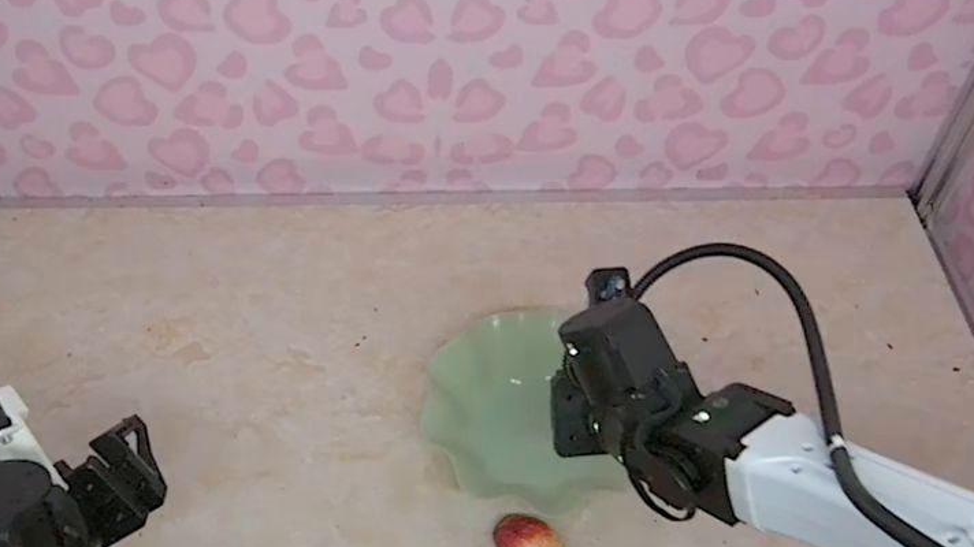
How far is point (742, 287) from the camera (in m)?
1.151
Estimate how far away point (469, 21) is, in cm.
108.5
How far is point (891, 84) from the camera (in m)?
1.159
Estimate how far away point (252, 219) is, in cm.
122.6
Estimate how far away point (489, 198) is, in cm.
124.6
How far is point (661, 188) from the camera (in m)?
1.266
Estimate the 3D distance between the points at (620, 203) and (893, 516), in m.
0.778
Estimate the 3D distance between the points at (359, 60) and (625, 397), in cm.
57.1
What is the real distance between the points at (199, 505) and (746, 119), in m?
0.749
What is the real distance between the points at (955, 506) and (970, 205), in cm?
82.1
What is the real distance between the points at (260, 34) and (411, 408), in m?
0.428
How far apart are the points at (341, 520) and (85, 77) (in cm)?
56.3
